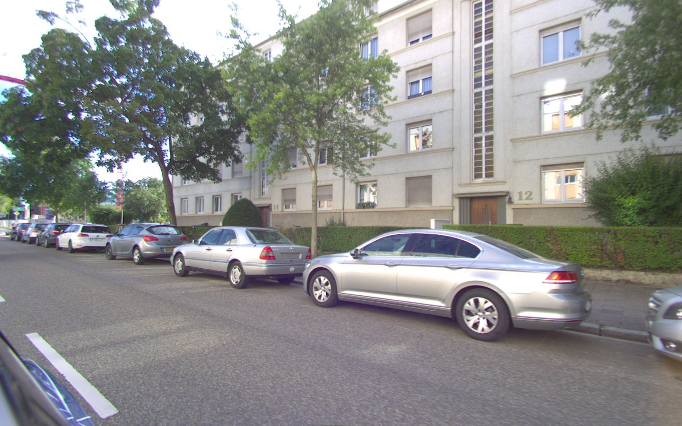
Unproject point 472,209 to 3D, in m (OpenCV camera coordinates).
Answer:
(7.06, -0.10, 18.21)

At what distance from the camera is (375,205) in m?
22.2

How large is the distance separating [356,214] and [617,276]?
15.0 meters

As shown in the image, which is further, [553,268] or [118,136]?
[118,136]

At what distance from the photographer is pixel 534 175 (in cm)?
1595

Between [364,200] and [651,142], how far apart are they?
49.1 ft

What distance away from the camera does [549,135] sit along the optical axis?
15814 mm

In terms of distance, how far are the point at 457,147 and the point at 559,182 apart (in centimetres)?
490

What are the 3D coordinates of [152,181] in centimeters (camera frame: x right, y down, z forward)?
(-3492, -561, 6768)

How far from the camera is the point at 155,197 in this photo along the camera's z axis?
6486 cm

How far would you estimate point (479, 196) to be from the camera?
1746 cm

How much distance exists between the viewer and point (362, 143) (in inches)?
568

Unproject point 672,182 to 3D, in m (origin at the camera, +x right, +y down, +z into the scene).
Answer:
(8.43, -0.72, 8.87)

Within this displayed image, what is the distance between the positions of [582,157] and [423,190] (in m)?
7.36

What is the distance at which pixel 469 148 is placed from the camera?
18.1 metres

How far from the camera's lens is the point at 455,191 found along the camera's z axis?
60.2 feet

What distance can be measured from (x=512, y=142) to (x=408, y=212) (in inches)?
244

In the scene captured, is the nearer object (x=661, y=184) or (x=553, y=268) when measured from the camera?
(x=553, y=268)

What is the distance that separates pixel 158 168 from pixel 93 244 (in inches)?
344

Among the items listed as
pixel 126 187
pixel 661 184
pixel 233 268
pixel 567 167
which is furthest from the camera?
pixel 126 187

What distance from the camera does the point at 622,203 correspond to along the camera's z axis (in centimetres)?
973

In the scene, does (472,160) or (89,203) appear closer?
(472,160)

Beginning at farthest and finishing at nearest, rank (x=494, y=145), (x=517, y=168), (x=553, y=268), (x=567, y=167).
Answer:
1. (x=494, y=145)
2. (x=517, y=168)
3. (x=567, y=167)
4. (x=553, y=268)
